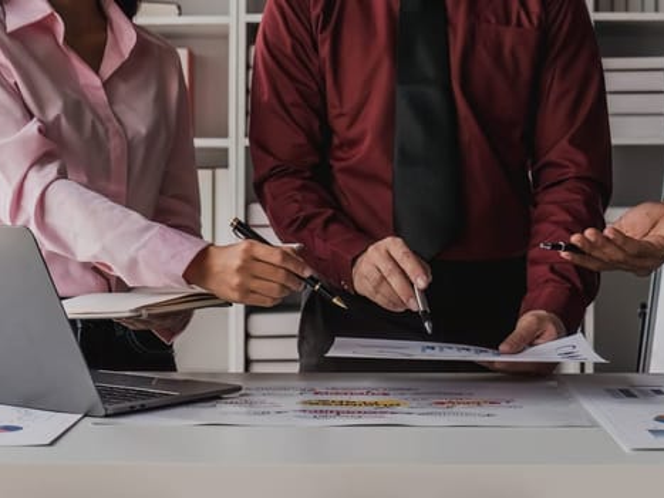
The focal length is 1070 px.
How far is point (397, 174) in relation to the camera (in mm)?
1663

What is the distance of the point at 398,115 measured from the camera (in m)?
1.65

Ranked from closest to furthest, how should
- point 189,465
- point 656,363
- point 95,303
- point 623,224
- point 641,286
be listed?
point 189,465 < point 95,303 < point 623,224 < point 656,363 < point 641,286

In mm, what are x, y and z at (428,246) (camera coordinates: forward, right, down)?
(1645, 147, -3)

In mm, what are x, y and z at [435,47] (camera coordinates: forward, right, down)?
(1679, 161, -313)

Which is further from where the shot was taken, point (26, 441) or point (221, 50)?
point (221, 50)

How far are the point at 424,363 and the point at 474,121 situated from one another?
0.45 m

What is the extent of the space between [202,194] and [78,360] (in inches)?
83.0

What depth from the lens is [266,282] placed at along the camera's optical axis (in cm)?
113

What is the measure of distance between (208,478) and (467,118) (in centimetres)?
101

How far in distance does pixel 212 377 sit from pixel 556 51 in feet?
2.71

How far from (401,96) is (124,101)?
0.42 m

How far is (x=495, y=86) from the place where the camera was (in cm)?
170

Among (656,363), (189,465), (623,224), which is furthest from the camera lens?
(656,363)

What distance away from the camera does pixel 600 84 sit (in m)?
1.74

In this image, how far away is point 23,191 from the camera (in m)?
1.32

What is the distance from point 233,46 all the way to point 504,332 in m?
1.58

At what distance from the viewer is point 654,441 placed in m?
0.87

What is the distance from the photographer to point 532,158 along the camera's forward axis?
69.4 inches

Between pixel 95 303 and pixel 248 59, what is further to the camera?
pixel 248 59

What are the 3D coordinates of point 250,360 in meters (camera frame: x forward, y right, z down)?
(3.07, -0.23, 0.32)

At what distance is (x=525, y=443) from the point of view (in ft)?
2.87
